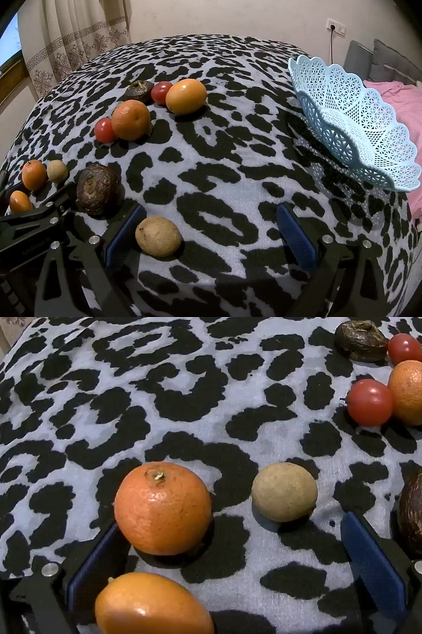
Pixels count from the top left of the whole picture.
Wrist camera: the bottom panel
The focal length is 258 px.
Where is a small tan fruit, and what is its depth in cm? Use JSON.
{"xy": [284, 491], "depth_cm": 9.8}
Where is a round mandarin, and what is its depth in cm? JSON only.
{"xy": [162, 507], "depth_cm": 8.5}
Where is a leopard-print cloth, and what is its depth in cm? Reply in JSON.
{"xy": [171, 373], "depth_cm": 16.9}
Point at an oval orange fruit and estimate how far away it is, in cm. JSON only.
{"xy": [154, 620], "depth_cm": 6.0}
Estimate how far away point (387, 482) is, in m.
0.115
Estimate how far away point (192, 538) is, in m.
0.091
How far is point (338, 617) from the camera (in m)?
0.079
